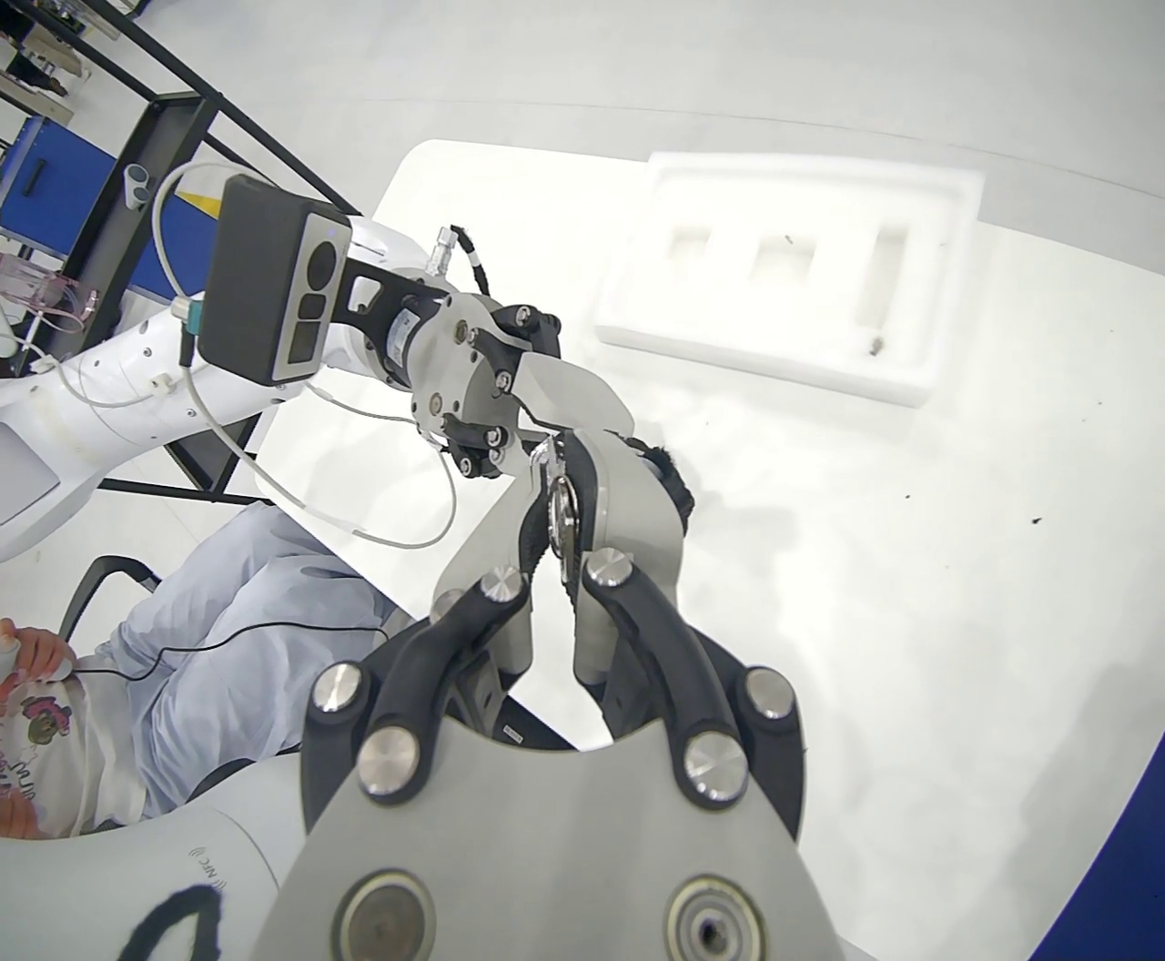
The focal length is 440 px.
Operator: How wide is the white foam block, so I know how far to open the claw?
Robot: Maybe 21.0 cm.
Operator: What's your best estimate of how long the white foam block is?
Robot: About 29.8 cm, I think.
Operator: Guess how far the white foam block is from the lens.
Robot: About 38.1 cm.
